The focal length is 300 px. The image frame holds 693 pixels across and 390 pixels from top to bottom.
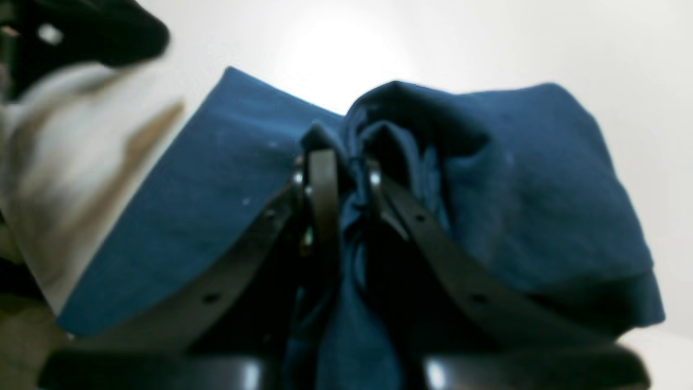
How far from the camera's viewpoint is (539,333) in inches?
1.92

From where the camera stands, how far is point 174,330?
0.049 meters

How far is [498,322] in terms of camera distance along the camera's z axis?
0.051 m
